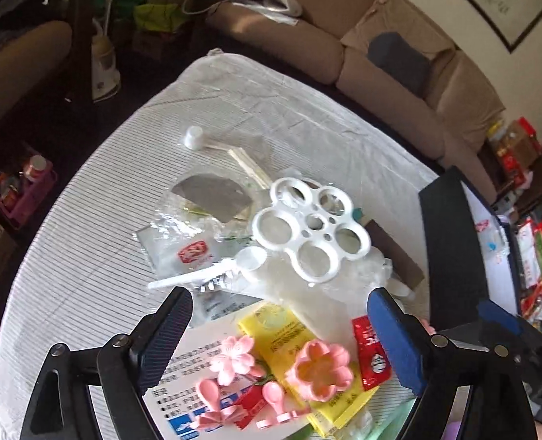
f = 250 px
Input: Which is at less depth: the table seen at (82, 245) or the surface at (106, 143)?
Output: table seen at (82, 245)
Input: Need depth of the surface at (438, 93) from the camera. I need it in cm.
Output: 113.1
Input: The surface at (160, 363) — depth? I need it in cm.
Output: 7.2
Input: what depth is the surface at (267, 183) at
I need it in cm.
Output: 26.3
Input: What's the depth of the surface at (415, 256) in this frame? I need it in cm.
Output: 37.7
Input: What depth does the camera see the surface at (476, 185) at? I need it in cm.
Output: 103.0
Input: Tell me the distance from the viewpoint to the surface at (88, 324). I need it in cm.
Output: 15.7
